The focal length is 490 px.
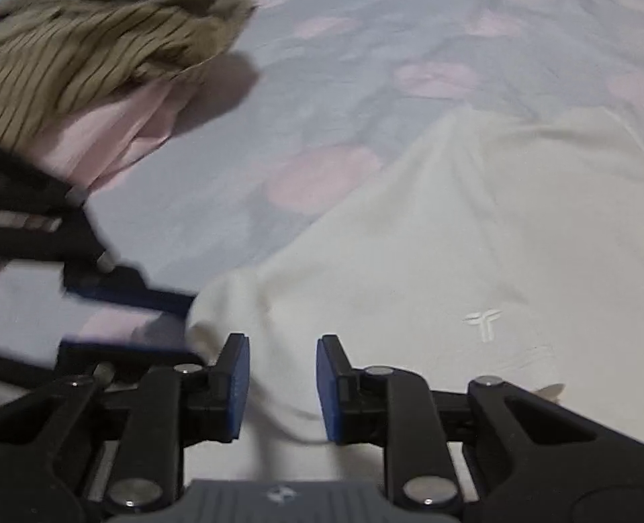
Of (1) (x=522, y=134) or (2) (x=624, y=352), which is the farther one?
(1) (x=522, y=134)

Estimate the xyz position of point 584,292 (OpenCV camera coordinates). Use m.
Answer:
(0.124, 0.016, 0.216)

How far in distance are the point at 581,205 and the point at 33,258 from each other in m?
0.266

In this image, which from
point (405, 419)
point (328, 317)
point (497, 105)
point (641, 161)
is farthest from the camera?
point (497, 105)

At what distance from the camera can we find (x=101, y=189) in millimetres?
338

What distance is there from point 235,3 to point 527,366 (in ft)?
1.262

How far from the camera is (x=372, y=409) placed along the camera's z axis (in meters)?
0.100

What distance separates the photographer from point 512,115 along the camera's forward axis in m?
0.334

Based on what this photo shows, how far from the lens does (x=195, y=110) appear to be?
0.400 m

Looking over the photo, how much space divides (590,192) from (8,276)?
362 mm

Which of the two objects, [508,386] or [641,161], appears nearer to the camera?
[508,386]

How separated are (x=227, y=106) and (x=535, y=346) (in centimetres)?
30.9

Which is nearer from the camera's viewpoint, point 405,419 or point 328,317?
point 405,419

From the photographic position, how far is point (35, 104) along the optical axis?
0.287 m

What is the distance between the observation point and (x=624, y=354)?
0.189m

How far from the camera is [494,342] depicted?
20.4 cm

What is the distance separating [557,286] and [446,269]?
5.6 centimetres

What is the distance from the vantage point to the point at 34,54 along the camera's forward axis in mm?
296

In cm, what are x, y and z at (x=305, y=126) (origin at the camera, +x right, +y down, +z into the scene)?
(-1.1, -9.7, 35.6)

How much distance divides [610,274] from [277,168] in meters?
0.211

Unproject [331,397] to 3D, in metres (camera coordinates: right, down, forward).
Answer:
(0.002, 0.029, 0.105)

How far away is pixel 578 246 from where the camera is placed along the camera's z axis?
0.236 m

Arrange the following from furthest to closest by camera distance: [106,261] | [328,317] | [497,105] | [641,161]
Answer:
[497,105] > [641,161] > [328,317] > [106,261]
